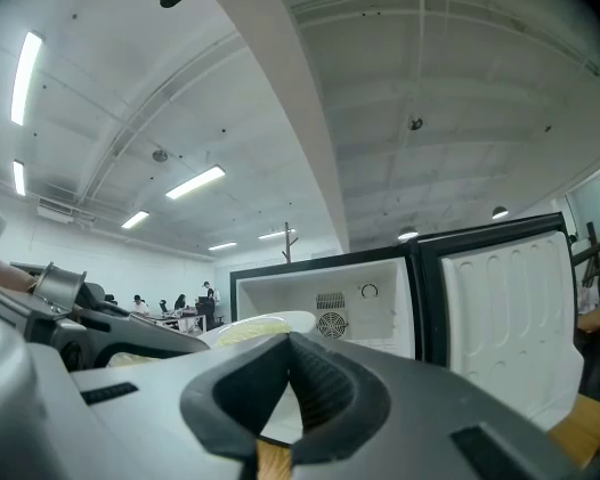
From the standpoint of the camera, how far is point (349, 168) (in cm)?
343.6

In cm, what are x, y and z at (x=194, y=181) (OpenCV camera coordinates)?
(-151.9, -86.8, 219.9)

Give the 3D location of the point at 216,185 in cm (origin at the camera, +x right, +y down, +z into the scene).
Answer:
(-185.3, -124.5, 352.2)

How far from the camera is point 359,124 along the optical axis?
246.8 centimetres

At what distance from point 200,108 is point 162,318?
144.00 inches

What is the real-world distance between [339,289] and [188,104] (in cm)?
281.8

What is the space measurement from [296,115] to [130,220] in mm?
4018

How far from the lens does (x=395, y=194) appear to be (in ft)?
13.85

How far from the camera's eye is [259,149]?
2.84 meters

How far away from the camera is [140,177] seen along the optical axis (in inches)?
104.69

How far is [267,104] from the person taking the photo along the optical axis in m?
2.04

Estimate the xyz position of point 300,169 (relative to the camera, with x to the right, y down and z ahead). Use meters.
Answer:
(0.021, -1.475, 3.470)

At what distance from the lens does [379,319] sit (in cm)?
43.0

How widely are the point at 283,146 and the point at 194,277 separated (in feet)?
17.18

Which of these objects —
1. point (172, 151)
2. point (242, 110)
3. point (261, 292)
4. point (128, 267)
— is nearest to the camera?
point (261, 292)

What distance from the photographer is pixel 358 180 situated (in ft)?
12.38

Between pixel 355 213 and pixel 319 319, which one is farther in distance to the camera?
pixel 355 213

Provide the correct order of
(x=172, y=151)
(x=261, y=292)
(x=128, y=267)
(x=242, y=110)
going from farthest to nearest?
(x=128, y=267) > (x=172, y=151) > (x=242, y=110) > (x=261, y=292)

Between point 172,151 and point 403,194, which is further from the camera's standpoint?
point 403,194

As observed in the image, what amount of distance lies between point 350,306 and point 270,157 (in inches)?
125.89

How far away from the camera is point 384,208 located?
4.73m

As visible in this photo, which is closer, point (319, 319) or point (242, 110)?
point (319, 319)

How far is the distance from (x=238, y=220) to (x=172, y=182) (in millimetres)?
2233
